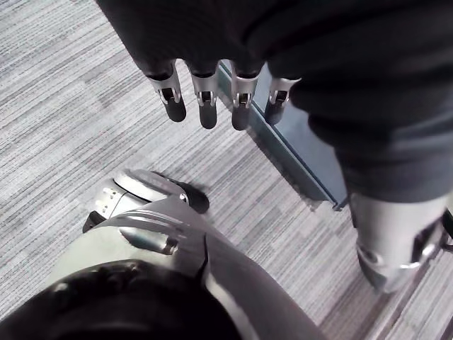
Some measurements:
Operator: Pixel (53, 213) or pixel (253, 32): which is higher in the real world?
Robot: It's pixel (253, 32).
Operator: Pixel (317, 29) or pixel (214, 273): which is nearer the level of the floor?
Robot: It's pixel (214, 273).
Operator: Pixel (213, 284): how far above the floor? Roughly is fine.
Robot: It's 502 mm up.
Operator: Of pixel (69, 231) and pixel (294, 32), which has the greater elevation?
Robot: Pixel (294, 32) is higher.
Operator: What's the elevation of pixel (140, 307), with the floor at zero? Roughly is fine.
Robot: Its height is 513 mm.
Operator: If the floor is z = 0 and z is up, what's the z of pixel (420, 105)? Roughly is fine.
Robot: Its height is 584 mm.
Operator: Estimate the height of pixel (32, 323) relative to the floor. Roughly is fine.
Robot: Its height is 520 mm.
